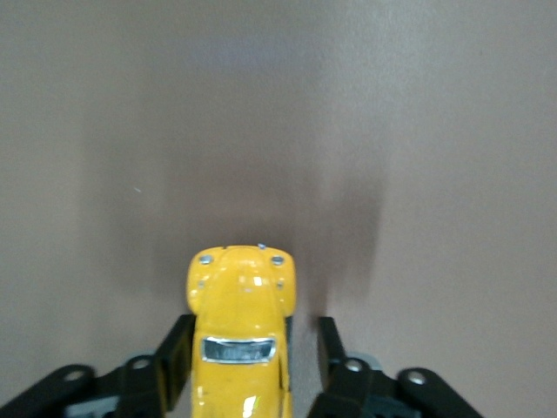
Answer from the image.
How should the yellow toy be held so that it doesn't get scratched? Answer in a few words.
Gently, by both sides

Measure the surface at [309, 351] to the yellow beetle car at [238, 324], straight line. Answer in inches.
2.2

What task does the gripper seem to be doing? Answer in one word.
Grasping

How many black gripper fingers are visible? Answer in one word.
Two

